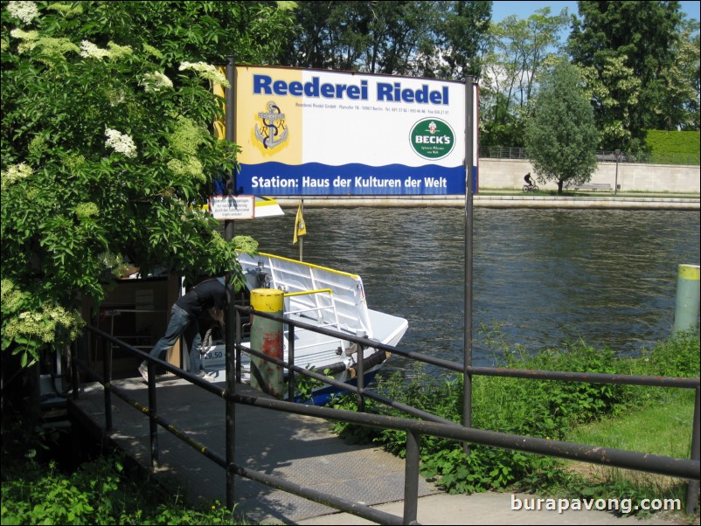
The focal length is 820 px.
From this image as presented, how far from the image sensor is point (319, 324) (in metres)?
12.1

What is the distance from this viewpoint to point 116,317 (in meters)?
9.70

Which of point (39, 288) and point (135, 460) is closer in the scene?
point (39, 288)

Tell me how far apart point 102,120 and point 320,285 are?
8908mm

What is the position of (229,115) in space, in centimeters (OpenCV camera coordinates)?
(-73, -89, 494)

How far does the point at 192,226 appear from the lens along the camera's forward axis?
4.61m

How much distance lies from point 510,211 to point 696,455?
42592 millimetres

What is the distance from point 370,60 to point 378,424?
5981 cm

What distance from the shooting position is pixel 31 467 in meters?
4.98

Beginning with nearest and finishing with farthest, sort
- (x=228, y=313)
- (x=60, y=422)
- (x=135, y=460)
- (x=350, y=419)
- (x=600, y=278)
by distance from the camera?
(x=350, y=419) → (x=228, y=313) → (x=135, y=460) → (x=60, y=422) → (x=600, y=278)

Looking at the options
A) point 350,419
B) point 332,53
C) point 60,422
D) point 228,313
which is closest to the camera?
point 350,419

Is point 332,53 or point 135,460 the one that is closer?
point 135,460

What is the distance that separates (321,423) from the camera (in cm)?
704

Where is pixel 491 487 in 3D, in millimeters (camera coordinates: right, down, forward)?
(909, 1449, 5285)

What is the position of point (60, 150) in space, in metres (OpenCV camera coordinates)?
(-1.44, -0.56, 4.07)

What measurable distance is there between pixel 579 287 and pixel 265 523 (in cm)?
1979

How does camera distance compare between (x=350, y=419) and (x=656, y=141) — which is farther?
(x=656, y=141)

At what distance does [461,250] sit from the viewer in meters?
29.4

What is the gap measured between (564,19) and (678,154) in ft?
44.8

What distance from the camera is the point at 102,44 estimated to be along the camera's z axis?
471 cm

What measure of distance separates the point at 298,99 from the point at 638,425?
4.09 metres

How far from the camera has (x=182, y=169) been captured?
14.1 ft

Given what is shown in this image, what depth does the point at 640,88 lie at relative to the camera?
6209 cm
